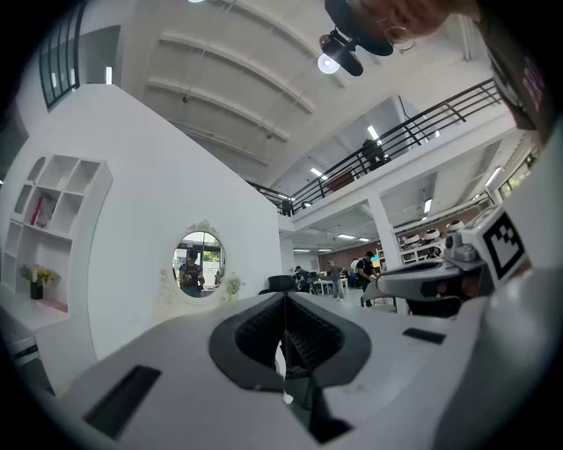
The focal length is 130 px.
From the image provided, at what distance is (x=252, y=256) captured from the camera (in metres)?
1.346

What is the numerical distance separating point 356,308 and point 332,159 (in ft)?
19.887

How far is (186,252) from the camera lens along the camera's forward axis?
3.120 ft

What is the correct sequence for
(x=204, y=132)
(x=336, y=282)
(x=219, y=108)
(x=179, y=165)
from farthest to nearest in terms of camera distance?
(x=336, y=282)
(x=204, y=132)
(x=219, y=108)
(x=179, y=165)

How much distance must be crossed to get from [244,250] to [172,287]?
28.74 inches

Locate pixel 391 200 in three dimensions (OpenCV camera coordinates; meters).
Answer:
(2.784, -0.625, 2.789)

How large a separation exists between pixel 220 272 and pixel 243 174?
228.50 inches

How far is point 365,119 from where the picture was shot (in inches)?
134.51

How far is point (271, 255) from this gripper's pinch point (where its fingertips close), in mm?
1436

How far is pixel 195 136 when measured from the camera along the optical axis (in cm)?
376.5

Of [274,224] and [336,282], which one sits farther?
[336,282]

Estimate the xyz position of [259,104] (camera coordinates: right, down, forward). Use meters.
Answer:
(-0.798, -4.114, 3.519)

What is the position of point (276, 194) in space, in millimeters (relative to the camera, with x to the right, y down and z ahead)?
(-206, -1058, 4489)

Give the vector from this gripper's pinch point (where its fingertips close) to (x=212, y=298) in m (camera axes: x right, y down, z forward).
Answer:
(-0.586, 0.552, 0.827)

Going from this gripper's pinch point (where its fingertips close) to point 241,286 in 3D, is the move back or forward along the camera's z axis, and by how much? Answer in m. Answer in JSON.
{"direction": "forward", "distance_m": 0.946}

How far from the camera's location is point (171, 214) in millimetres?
937

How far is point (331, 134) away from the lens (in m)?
3.696

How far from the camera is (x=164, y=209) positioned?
0.909m

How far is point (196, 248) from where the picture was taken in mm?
1014

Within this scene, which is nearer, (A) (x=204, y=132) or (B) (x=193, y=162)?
(B) (x=193, y=162)

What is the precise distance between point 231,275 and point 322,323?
3.975ft

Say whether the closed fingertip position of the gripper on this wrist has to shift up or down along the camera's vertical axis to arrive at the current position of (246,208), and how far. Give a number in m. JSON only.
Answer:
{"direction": "up", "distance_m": 0.245}

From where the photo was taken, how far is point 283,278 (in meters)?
1.373

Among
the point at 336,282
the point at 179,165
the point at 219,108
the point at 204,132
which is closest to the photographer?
the point at 179,165

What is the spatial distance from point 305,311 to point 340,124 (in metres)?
4.914

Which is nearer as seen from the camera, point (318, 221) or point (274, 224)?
point (274, 224)

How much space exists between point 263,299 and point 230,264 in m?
1.180
